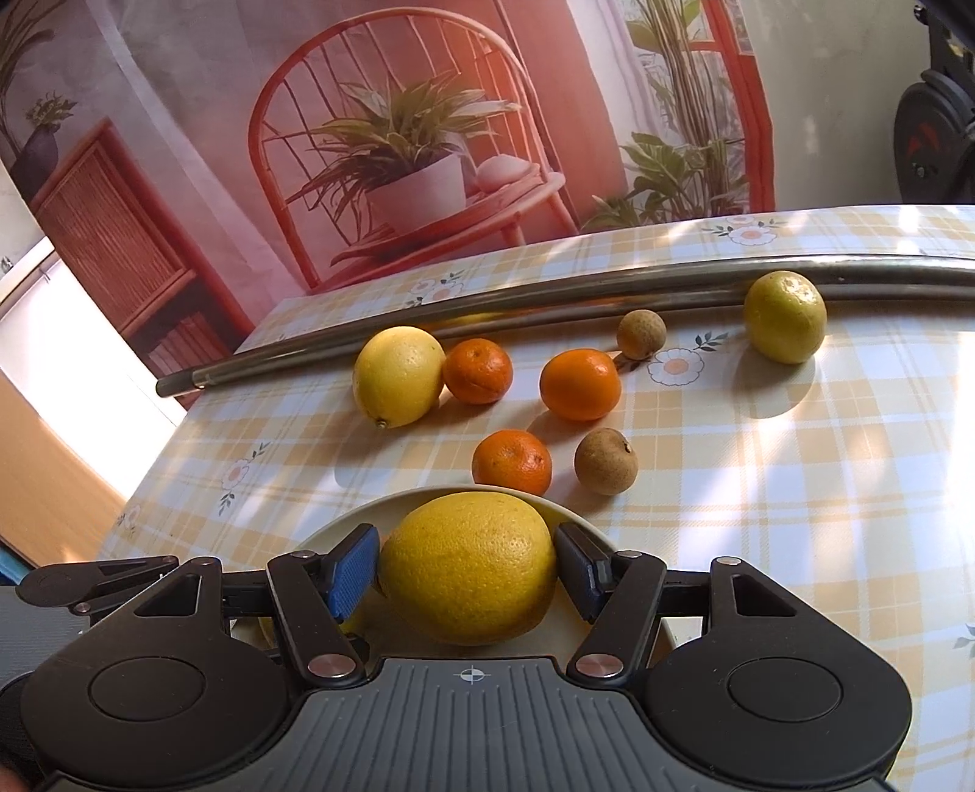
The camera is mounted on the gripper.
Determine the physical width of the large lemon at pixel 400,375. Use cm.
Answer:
5 centimetres
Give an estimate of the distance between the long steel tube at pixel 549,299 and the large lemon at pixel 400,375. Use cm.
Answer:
10 centimetres
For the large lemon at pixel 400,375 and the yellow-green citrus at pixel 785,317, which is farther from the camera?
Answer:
the large lemon
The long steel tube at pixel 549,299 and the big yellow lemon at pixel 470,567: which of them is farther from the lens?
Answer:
the long steel tube
